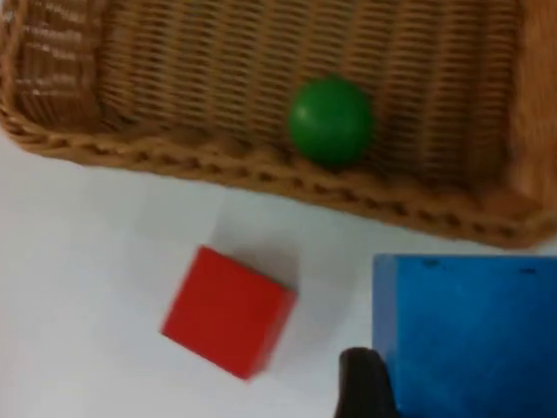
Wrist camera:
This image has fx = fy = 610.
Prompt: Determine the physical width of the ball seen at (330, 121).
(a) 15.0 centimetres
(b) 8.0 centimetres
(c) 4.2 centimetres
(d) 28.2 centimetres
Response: (c)

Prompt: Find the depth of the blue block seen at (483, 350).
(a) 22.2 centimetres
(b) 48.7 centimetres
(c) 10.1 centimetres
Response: (c)

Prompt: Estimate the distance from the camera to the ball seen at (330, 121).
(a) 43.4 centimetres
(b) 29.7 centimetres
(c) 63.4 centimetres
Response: (b)

